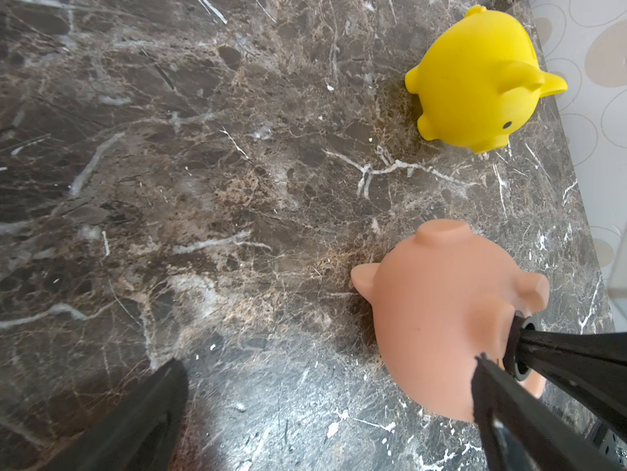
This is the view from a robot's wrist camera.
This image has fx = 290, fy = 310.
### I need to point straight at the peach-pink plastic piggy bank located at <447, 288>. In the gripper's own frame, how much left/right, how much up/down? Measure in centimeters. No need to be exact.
Shift 7 centimeters to the right and 2 centimeters down.

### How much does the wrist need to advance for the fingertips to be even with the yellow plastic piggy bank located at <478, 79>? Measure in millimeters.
207 millimeters forward.

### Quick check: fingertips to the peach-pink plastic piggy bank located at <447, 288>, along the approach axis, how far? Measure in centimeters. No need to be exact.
It's 7 centimeters.

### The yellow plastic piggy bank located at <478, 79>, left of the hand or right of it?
From what I can see, right.

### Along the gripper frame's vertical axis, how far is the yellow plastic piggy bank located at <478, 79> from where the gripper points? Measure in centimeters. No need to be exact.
The TCP, moving up or down in gripper coordinates to center on the yellow plastic piggy bank located at <478, 79>, needs to go 7 centimeters up.

